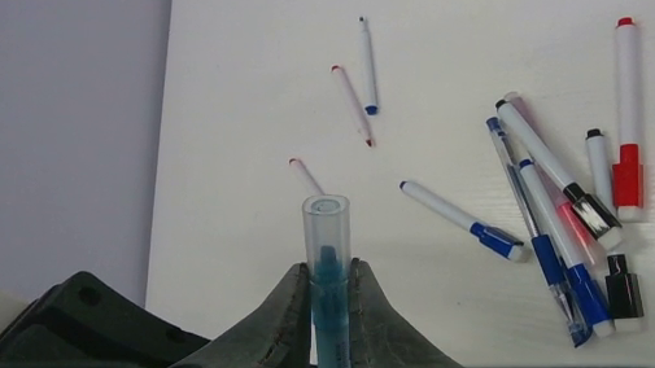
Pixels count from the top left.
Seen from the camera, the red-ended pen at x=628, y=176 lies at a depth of 0.261 m.
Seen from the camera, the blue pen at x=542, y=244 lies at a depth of 0.295 m.
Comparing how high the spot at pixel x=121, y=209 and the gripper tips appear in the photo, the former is higher.
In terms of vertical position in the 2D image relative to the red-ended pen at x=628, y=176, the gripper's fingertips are further down.
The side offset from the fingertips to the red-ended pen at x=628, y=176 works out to 0.149 m right.
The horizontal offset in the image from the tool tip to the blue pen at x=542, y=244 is 0.117 m right.
